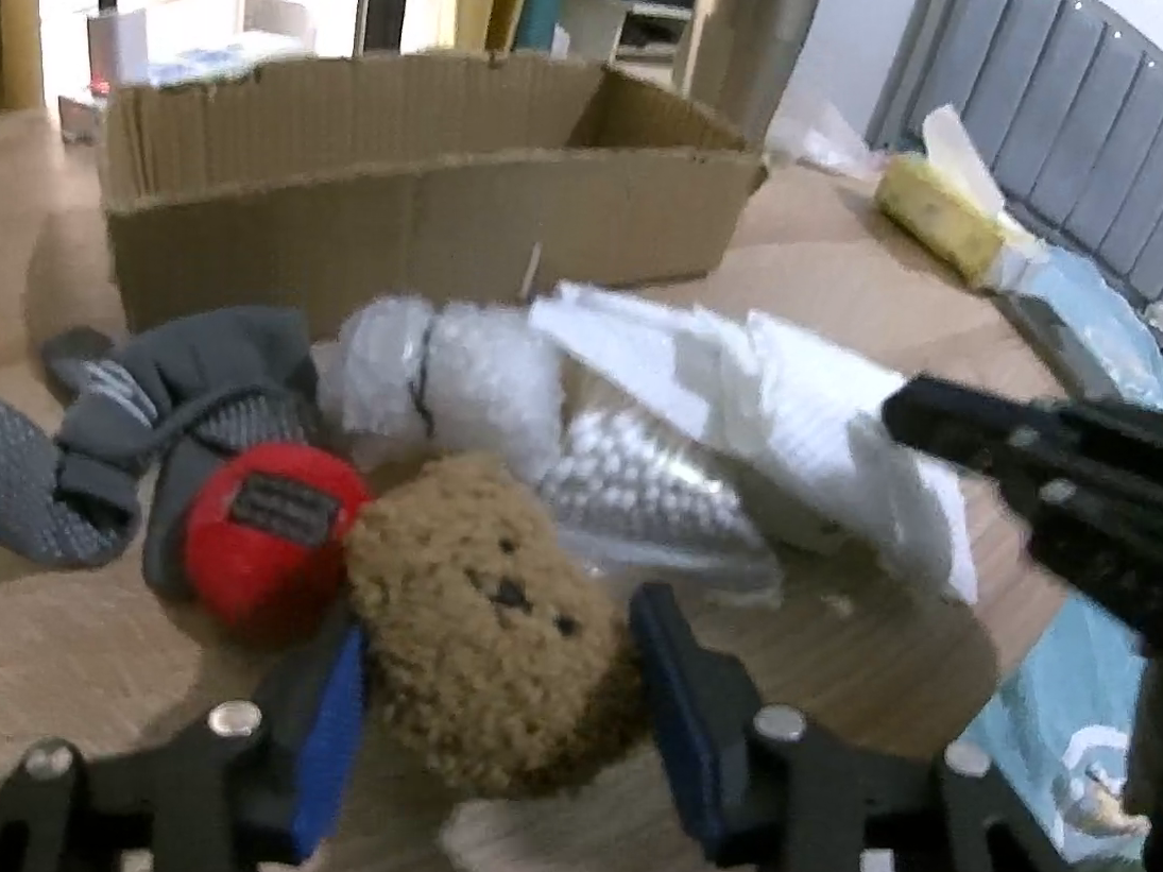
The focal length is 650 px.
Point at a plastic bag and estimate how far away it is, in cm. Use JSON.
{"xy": [639, 499], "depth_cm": 16.7}
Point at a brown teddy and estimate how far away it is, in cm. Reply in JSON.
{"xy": [503, 667], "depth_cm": 10.1}
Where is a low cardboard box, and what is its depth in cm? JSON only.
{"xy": [321, 188], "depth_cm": 17.2}
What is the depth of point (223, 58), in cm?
38.0
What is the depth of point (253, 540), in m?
0.136
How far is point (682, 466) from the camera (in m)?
0.168
